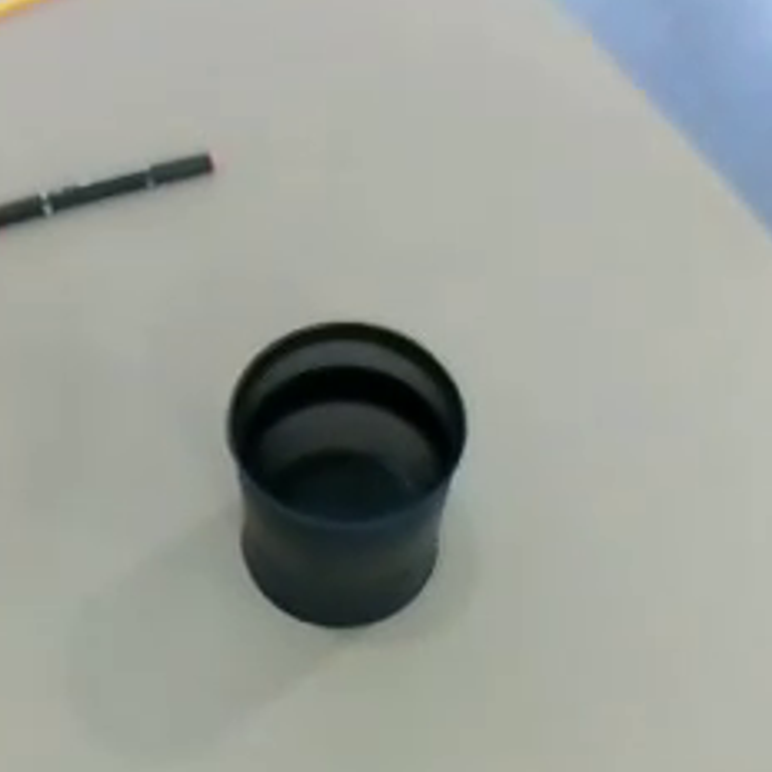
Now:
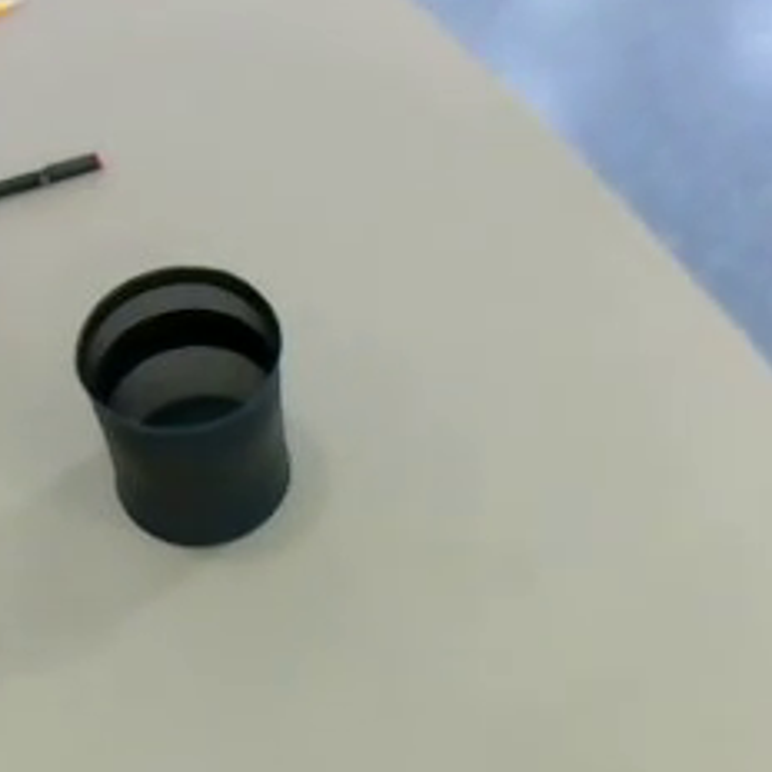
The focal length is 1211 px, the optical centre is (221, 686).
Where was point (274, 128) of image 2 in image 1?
[403, 134]
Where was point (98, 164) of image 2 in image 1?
[210, 166]
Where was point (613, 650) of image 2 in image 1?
out of view
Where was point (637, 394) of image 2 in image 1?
out of view
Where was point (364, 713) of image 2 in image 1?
out of view
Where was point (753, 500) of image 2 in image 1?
out of view
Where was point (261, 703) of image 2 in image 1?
out of view
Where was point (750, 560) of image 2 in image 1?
out of view
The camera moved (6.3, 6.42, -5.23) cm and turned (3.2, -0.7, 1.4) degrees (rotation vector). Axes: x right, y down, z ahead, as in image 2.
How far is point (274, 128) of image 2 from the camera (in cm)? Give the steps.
Match in image 1: (403, 134)
Lens distortion: too large to triangulate
Depth: about 63.6 cm
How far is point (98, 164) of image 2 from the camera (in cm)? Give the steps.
Match in image 1: (210, 166)
Lens distortion: too large to triangulate
Depth: about 63.1 cm
